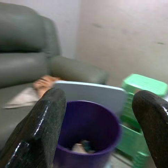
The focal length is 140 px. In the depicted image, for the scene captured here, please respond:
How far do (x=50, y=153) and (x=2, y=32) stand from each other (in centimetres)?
111.0

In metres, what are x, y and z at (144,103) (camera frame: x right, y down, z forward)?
(0.037, 0.012, 0.084)

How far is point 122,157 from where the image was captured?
1027 millimetres

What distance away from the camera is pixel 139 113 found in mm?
91

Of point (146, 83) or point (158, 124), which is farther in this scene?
point (146, 83)

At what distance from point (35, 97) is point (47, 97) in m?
0.899

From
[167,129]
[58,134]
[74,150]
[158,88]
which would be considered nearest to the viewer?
[167,129]

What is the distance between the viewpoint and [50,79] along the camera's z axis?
1076 millimetres

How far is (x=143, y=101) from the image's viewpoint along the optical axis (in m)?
0.085

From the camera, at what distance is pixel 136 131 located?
0.901m

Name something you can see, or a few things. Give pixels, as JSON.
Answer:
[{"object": "purple bin", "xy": [90, 134]}]

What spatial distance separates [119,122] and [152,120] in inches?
18.71

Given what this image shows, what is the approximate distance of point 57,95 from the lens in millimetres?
84

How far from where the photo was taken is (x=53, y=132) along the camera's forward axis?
2.83 inches

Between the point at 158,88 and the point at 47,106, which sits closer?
the point at 47,106

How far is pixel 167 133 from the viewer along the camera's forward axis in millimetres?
62

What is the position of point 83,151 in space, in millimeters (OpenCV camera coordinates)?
(-2, 309, 645)
